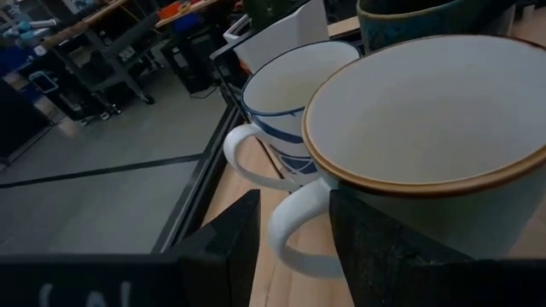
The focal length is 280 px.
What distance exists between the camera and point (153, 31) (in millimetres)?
3588

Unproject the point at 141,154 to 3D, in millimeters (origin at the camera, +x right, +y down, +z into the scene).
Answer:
(-1238, -13, 2549)

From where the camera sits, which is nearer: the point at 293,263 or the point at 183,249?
the point at 183,249

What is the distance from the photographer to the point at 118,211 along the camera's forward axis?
2.05 m

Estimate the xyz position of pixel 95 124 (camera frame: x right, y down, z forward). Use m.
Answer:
(-2.378, -0.428, 3.641)

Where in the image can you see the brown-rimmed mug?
(426, 146)

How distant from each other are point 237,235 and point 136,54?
4.12m

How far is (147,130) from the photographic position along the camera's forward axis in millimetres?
2888

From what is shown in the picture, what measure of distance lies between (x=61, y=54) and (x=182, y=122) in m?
1.81

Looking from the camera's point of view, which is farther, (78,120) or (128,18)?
(78,120)

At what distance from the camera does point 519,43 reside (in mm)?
103

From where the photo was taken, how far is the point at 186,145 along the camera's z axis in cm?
234.6

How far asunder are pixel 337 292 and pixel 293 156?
0.412 feet

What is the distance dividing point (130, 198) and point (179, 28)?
1.72 meters

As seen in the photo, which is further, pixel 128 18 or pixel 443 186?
pixel 128 18

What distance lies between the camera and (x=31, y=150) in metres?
3.89

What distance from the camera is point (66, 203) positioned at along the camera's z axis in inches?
95.25

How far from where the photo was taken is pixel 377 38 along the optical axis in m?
0.20
